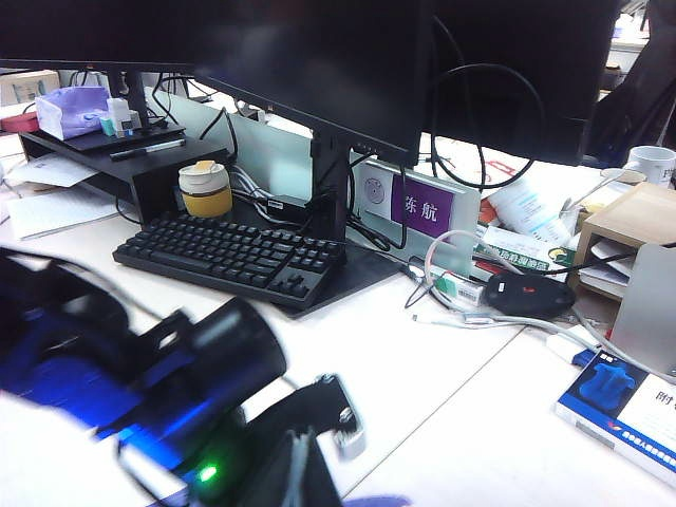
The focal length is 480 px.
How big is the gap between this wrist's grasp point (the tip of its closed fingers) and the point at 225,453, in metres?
0.259

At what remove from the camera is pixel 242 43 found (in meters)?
0.702

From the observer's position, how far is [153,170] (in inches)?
32.82

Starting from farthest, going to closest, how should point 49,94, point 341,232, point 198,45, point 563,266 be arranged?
point 49,94 > point 198,45 > point 341,232 > point 563,266

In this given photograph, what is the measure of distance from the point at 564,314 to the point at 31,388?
598 millimetres

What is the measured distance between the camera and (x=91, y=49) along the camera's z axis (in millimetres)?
847

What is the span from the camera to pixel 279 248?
73.6cm

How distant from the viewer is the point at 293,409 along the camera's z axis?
14.34 inches

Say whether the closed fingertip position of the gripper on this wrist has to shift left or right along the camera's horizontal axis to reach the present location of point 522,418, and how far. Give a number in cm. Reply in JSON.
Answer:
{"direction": "right", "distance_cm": 20.0}

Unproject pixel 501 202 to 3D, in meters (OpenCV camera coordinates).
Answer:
(0.238, -0.075, 0.728)

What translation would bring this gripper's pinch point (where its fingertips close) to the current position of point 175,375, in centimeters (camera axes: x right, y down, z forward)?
(-9.2, 3.7, 19.5)

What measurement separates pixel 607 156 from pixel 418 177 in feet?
4.503

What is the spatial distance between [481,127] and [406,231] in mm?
186

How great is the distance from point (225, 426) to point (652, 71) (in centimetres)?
182.9

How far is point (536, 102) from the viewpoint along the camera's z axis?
625 millimetres

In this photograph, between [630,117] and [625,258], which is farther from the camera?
[630,117]

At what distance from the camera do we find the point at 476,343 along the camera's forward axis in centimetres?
62.2

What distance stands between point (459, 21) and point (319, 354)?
47.1 centimetres

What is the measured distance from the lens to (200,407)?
0.295 meters

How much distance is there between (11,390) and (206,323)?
10.6cm

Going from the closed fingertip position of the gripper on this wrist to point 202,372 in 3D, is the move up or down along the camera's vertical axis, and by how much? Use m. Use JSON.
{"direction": "down", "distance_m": 0.035}

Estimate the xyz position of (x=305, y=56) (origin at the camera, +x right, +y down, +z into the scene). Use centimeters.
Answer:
(-4.6, -23.3, 57.3)

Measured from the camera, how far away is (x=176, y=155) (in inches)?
35.37

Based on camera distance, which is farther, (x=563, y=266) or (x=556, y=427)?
(x=563, y=266)

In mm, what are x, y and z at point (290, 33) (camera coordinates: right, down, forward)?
(-65, -266, 587)

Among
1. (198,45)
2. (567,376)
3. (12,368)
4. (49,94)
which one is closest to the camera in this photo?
(12,368)

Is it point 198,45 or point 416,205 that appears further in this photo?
point 198,45
